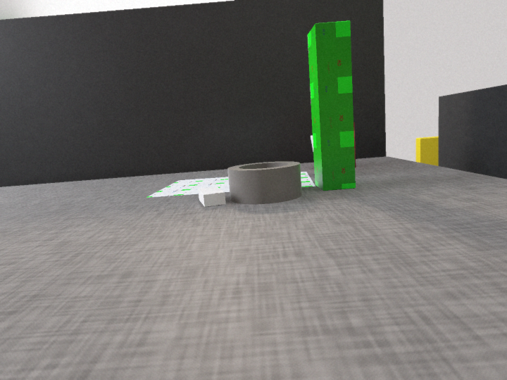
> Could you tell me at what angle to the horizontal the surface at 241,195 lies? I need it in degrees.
90°.
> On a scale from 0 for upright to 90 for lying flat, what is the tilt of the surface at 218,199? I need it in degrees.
0°.
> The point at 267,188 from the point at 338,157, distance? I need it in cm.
13 centimeters.
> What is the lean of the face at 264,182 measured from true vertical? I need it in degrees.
0°.
